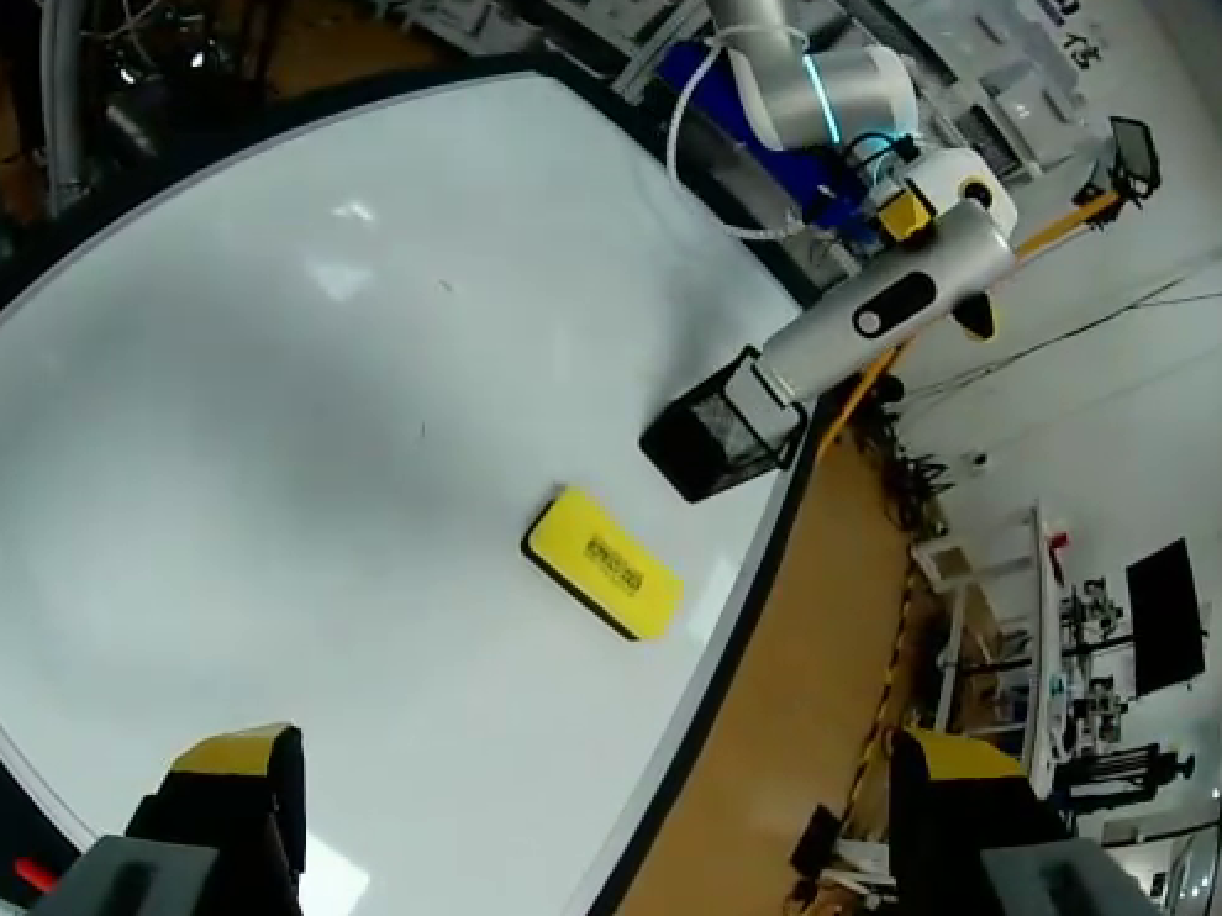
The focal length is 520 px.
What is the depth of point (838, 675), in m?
1.674
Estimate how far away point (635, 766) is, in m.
0.327
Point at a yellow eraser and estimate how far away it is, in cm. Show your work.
Pixel: (576, 544)
Endpoints: (544, 514), (670, 621)
Apparent size = √((670 - 544)² + (621 - 514)²) = 165 px
True size ≈ 11.1 cm
Distance = focal length · true size / apparent size = 520 · 11.1 / 165 = 35.0 cm
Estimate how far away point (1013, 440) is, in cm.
207.2
